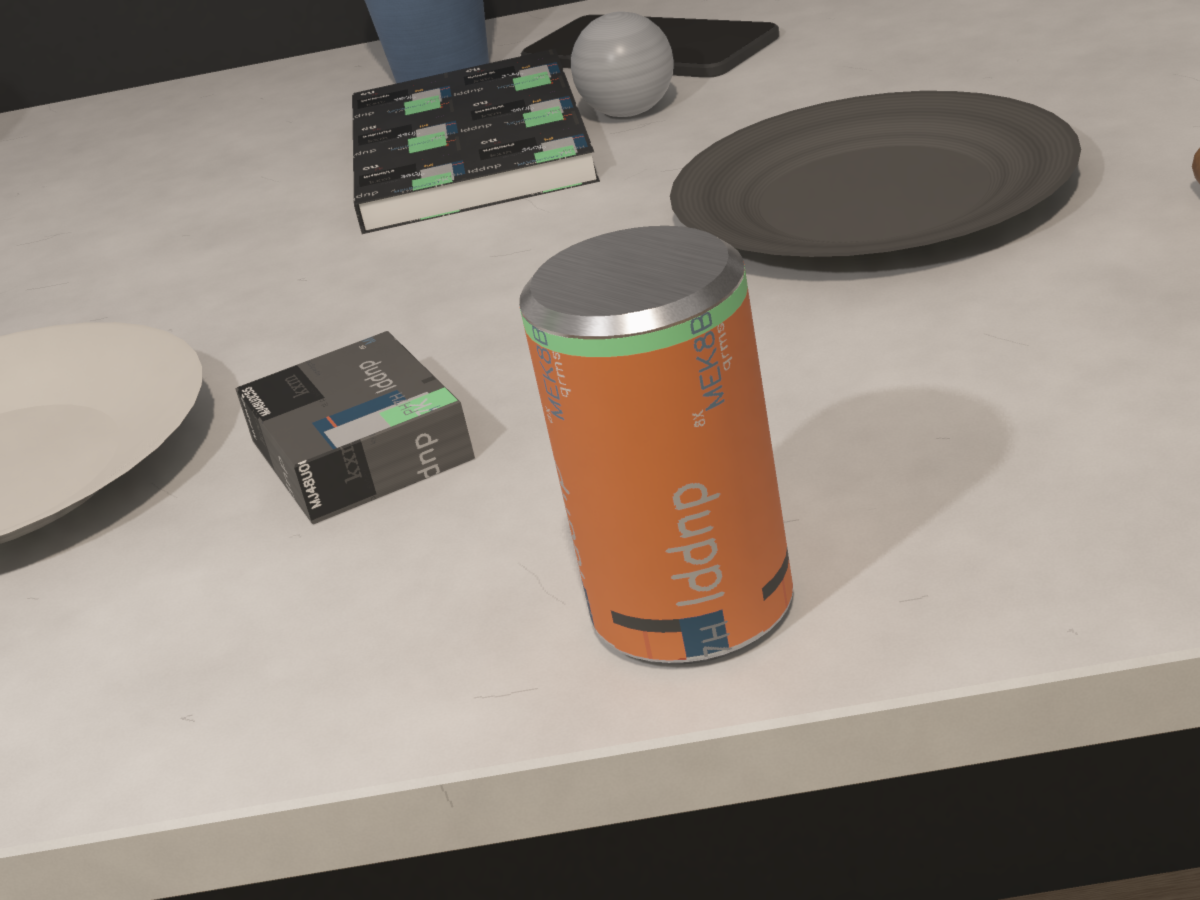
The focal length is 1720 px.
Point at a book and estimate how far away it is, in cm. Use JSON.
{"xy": [467, 141], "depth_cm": 92.2}
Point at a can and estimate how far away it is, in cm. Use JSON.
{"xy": [661, 440], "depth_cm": 48.5}
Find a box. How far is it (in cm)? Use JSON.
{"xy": [354, 425], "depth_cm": 64.8}
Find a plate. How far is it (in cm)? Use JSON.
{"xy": [876, 173], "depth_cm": 81.9}
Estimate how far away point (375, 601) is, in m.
0.592
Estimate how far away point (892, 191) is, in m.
0.798
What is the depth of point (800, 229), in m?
0.780
